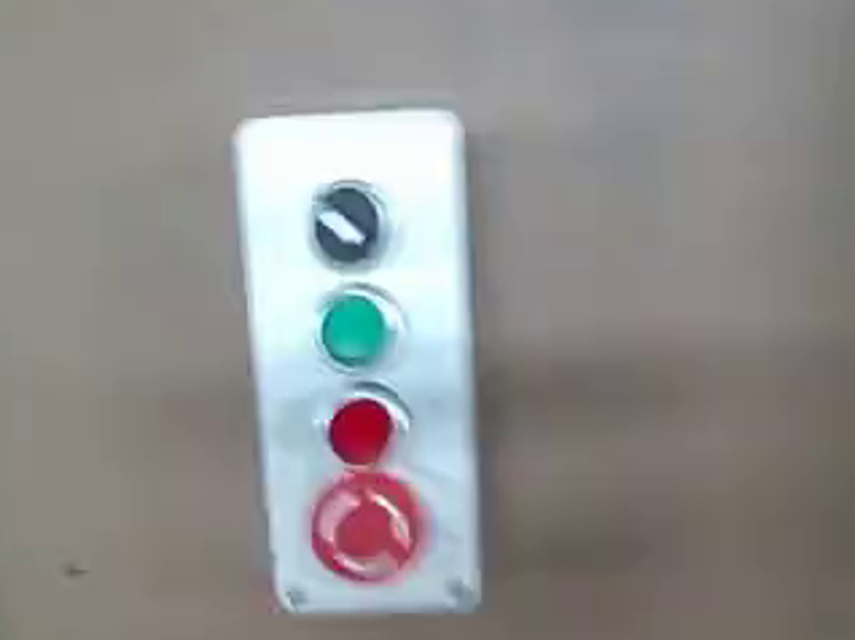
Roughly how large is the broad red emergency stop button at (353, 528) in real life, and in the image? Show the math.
Actual span ≈ 3.7 cm
Edges: (313, 528), (423, 528)
Span in pixels = 423 − 313 = 110 px
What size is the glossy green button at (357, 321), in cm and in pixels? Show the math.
Actual span ≈ 2.4 cm
Edges: (357, 291), (357, 367)
Span in pixels = 367 − 291 = 76 px
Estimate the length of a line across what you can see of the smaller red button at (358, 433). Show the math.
Actual span ≈ 2.3 cm
Edges: (337, 455), (386, 406)
Span in pixels = √((386 − 337)² + (455 − 406)²) = 69 px
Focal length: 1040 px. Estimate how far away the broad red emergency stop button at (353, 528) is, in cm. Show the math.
Depth = focal length × actual span / span in pixels = 1040 × 3.7 / 110 = 35.0 cm
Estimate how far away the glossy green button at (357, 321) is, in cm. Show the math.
Depth = focal length × actual span / span in pixels = 1040 × 2.4 / 76 = 32.8 cm
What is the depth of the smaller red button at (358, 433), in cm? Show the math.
Depth = focal length × actual span / span in pixels = 1040 × 2.3 / 69 = 34.7 cm
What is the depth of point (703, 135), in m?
0.39
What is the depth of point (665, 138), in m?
0.39
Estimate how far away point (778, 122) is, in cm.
39.2
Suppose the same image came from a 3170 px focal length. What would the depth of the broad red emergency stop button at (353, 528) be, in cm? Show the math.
Depth = focal length × actual span / span in pixels = 3170 × 3.7 / 110 = 106.6 cm
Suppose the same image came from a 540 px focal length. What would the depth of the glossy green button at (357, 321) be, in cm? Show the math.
Depth = focal length × actual span / span in pixels = 540 × 2.4 / 76 = 17.1 cm
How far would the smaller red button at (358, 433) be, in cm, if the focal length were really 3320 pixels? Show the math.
Depth = focal length × actual span / span in pixels = 3320 × 2.3 / 69 = 110.7 cm
